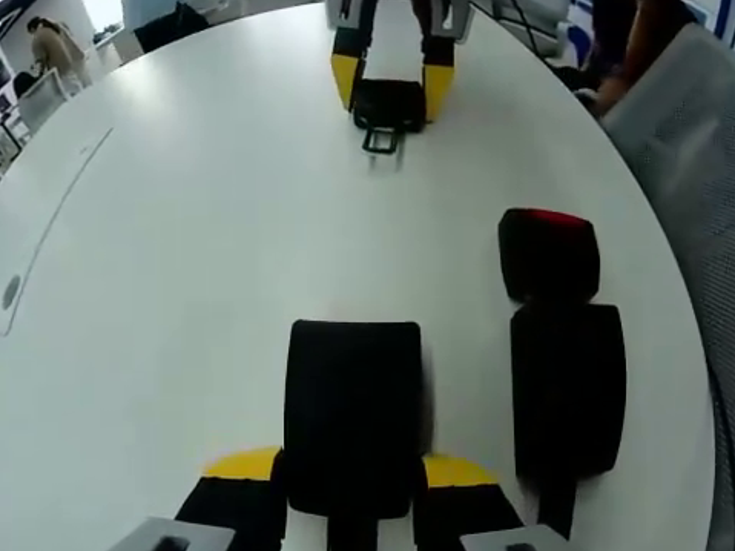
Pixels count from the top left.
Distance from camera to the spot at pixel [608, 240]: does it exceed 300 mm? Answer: no
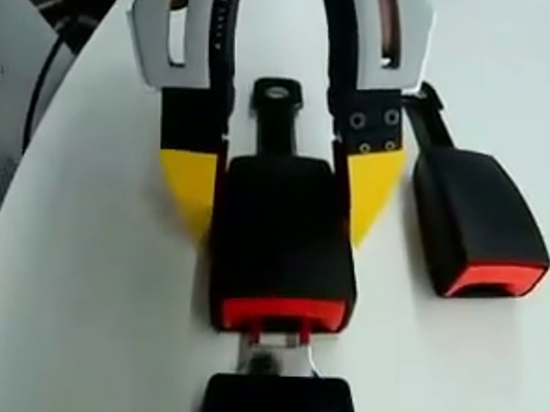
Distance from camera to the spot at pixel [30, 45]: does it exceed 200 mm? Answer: yes
